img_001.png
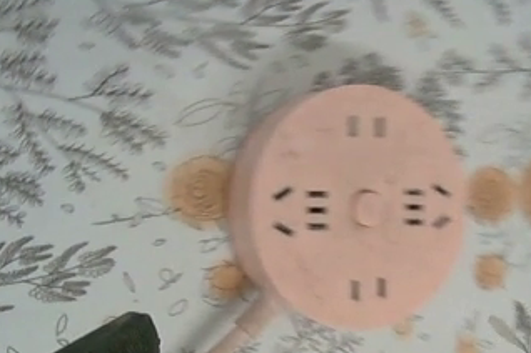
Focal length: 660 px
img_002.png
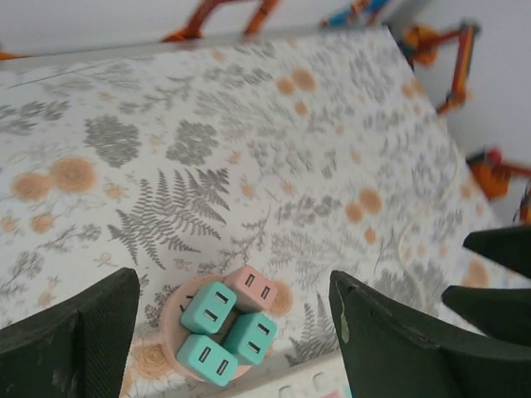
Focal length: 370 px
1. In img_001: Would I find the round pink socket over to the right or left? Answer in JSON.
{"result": "right"}
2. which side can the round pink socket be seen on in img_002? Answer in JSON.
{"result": "left"}
